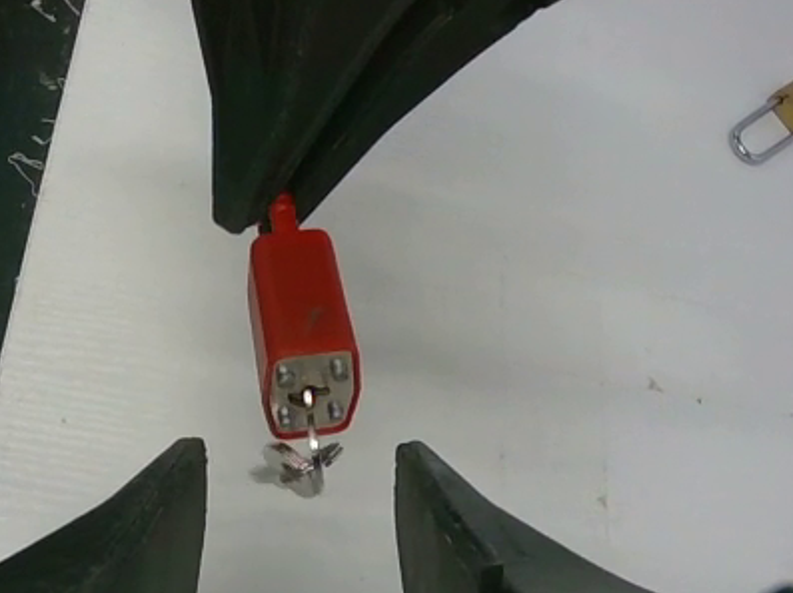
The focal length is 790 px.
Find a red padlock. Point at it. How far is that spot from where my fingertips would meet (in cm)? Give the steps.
Where the fingertips would meet: pixel (299, 462), depth ≈ 14.9 cm
Red padlock: pixel (302, 330), depth ≈ 14.2 cm
Ahead = object depth - fingertip depth = 14.2 - 14.9 = -0.7 cm
Right of the fingertips ≈ 0.1 cm
Down from the fingertips ≈ -2.5 cm
Total distance = √(ahead² + right² + down²) = √((-0.7)² + 0.1² + (-2.5)²) = 2.6 cm
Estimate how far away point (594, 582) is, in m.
0.082
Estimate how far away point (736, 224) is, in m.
0.386
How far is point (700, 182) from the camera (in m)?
0.388
